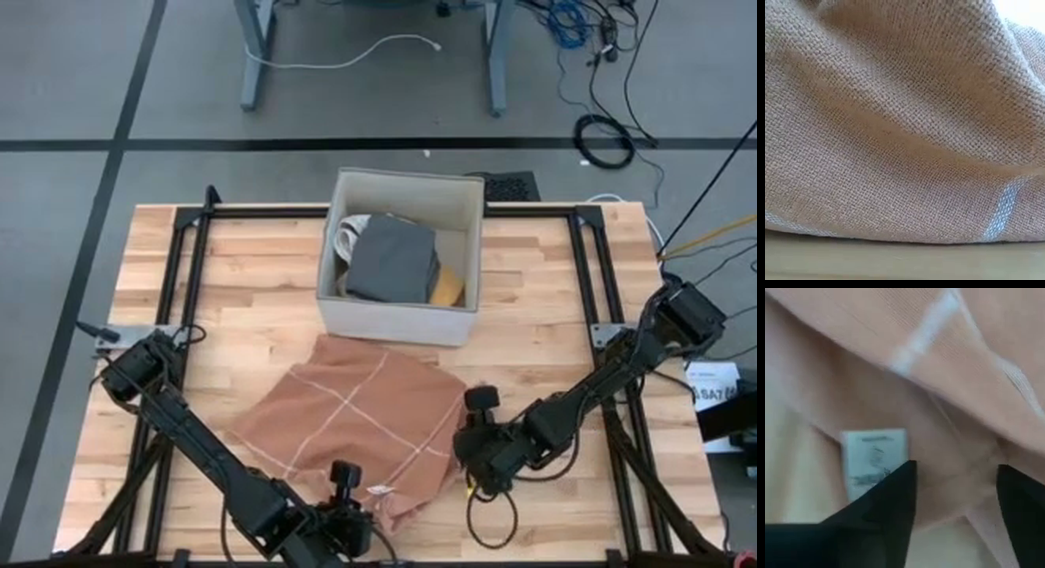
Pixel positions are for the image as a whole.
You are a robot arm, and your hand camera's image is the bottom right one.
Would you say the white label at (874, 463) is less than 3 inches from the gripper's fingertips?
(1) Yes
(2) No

(1)

